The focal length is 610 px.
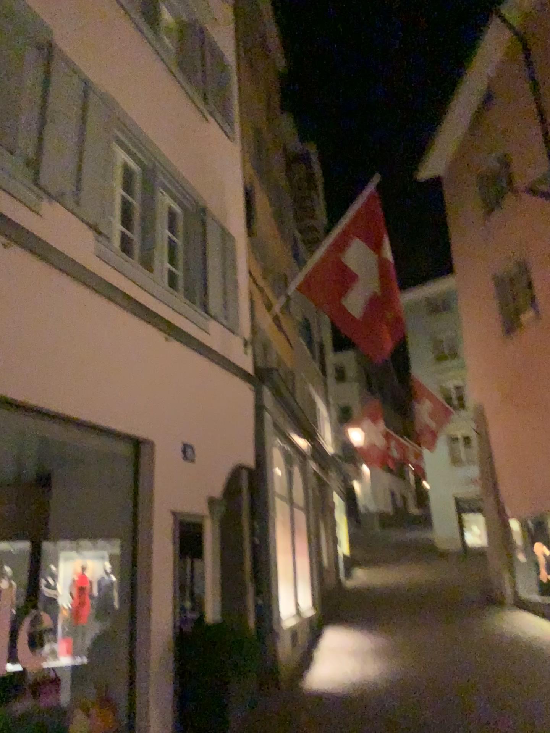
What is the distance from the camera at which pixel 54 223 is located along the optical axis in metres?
4.18

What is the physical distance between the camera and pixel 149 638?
176 inches

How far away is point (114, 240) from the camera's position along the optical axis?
15.9 feet

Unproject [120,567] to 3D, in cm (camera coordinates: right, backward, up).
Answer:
(-118, -470, -161)

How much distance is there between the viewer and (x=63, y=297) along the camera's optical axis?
416 cm

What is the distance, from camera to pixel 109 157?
4.89 metres

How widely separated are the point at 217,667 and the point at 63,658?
3.84 ft

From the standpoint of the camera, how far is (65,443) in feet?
14.0

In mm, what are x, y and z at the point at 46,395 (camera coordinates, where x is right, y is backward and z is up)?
(-1447, -3869, -231)

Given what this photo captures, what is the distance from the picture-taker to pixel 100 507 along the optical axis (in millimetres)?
4641

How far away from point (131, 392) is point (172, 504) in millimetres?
975

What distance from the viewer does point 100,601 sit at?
450 cm

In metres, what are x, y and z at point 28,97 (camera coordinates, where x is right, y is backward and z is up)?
(-1.67, -4.16, 1.78)

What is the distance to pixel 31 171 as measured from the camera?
4066mm
